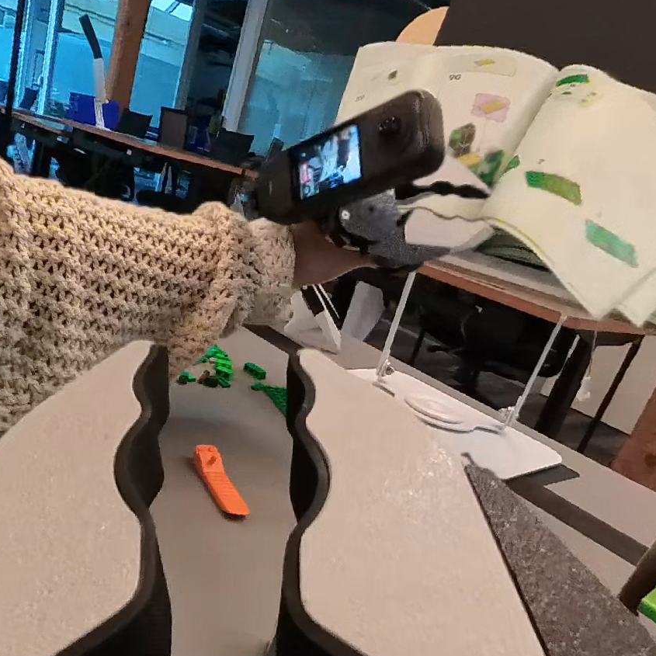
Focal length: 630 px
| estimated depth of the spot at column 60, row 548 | 7.1 centimetres |
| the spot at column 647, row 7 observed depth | 62.8 centimetres |
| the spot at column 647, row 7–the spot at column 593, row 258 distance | 23.3 centimetres |
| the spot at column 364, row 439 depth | 10.0 centimetres |
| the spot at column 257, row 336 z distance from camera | 76.7 centimetres |
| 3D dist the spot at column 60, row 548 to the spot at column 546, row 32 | 67.4 centimetres |
